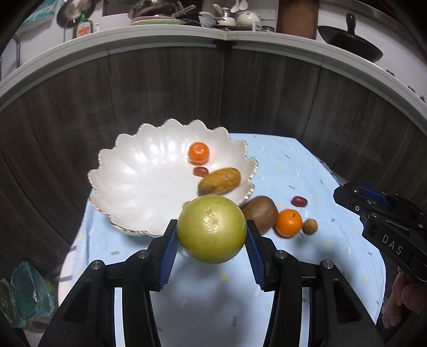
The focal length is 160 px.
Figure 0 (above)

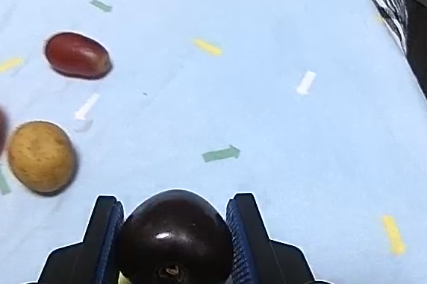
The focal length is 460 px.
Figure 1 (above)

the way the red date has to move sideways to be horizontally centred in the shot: right.
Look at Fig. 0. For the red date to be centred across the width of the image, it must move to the left.
